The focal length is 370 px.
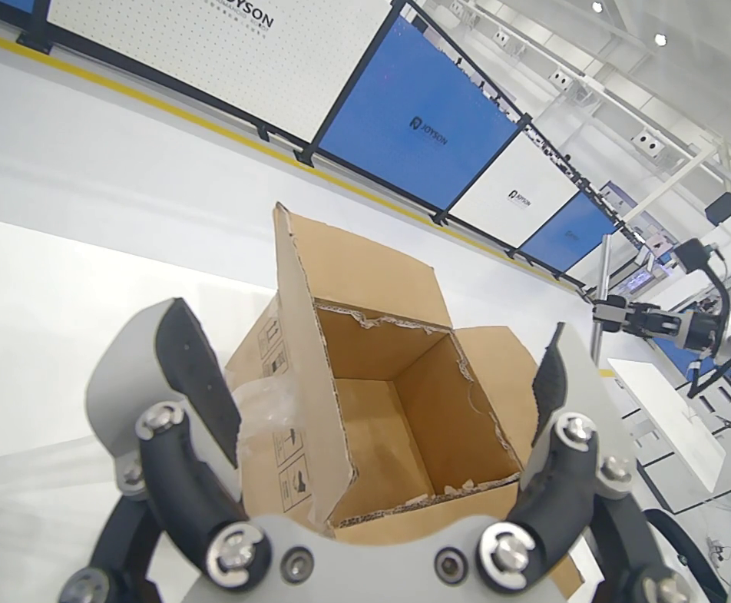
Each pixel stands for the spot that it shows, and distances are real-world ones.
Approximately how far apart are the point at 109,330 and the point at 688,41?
9.34 meters

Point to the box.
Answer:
(382,401)

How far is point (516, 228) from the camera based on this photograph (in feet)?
12.32

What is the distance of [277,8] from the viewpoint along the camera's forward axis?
6.021 feet

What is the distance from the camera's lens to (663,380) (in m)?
1.82

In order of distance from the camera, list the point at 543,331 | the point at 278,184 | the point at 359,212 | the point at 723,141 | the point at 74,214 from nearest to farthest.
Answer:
the point at 74,214 < the point at 278,184 < the point at 359,212 < the point at 543,331 < the point at 723,141

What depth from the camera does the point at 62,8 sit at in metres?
1.56

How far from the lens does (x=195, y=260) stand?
1394 mm

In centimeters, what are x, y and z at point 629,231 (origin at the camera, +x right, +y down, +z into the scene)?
(310.1, -82.6, 418.4)

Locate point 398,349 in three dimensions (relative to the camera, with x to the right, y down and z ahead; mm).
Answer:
(51, 73, 560)

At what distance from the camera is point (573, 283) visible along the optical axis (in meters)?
5.08

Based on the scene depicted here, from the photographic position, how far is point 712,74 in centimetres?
572.9

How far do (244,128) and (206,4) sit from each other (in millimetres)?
667

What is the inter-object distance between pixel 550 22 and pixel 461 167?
20.407 ft

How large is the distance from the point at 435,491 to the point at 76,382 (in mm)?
483

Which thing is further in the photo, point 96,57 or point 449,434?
point 96,57

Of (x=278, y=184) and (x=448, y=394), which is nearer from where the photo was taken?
(x=448, y=394)

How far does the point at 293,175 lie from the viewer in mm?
2324
